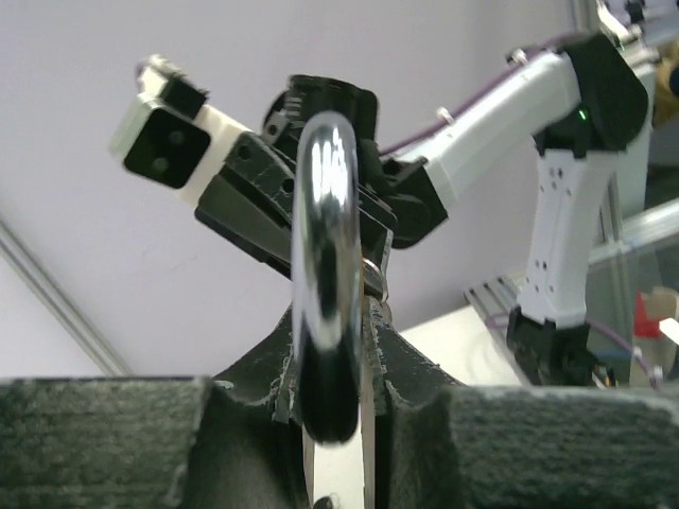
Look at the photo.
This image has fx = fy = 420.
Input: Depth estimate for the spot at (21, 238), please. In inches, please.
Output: 28.8
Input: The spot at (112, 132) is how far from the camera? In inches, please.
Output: 26.2
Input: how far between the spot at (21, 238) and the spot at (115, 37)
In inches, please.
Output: 15.5
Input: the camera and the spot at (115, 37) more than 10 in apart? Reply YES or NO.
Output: YES
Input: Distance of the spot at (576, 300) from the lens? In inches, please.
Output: 18.5
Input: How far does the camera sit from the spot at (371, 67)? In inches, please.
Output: 25.5
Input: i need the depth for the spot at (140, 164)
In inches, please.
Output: 9.0
